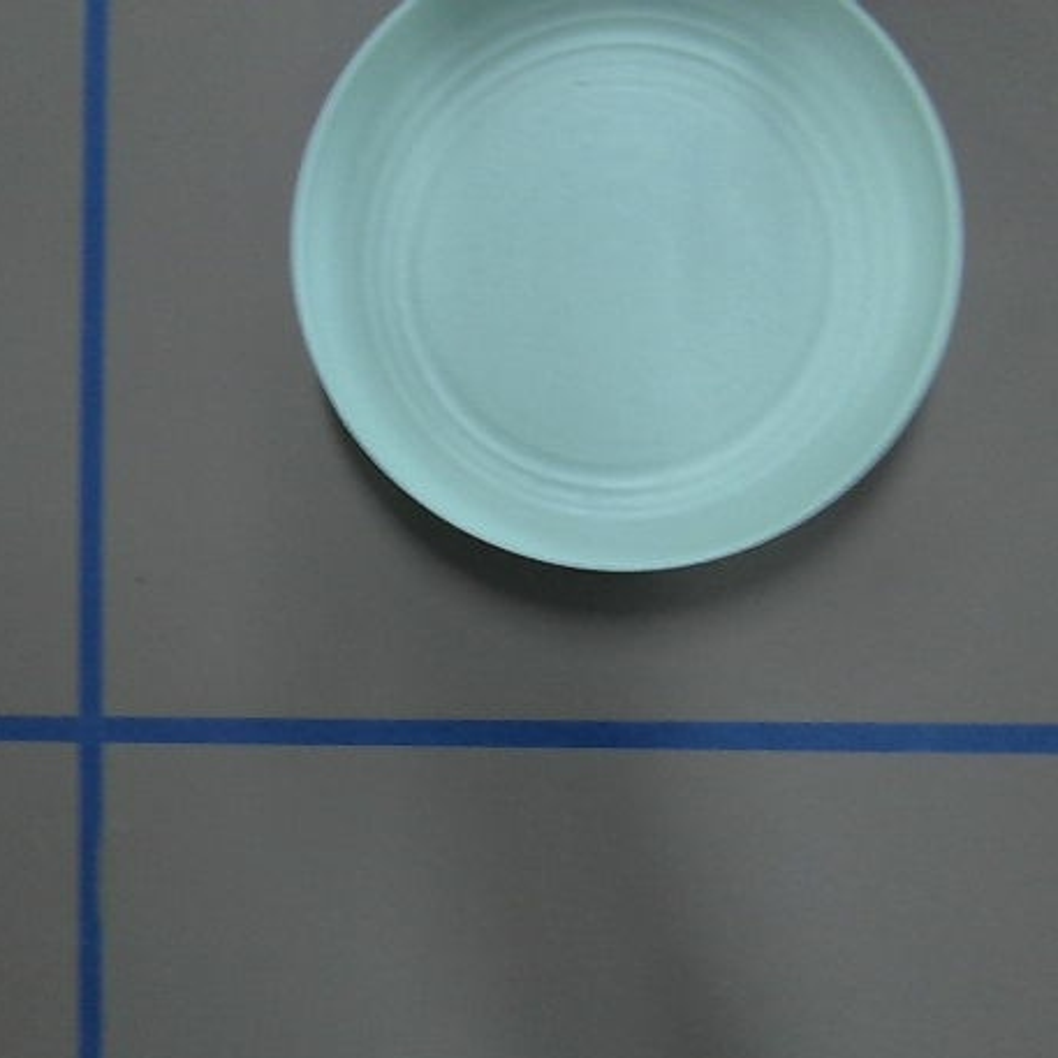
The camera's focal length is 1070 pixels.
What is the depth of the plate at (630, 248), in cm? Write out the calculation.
Actual size ≈ 23.2 cm
Edge pixels: (295, 285), (959, 285)
Size in pixels = 959 - 295 = 664 px
Distance from the camera = focal length · actual size / size in pixels = 1070 · 23.2 / 664 = 37.4 cm
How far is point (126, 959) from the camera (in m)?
0.413
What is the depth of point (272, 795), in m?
0.408
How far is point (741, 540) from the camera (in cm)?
37.0
